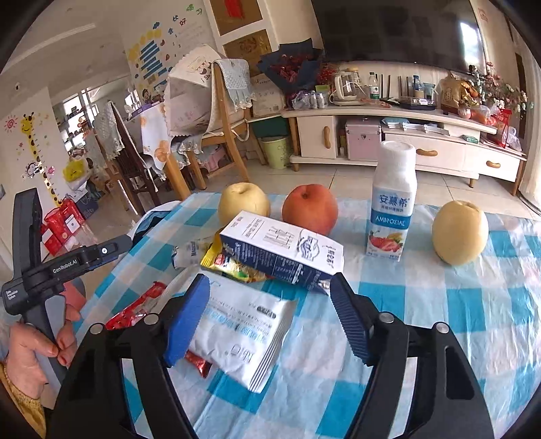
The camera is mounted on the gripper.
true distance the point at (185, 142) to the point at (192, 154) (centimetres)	11.6
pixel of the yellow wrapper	(233, 267)
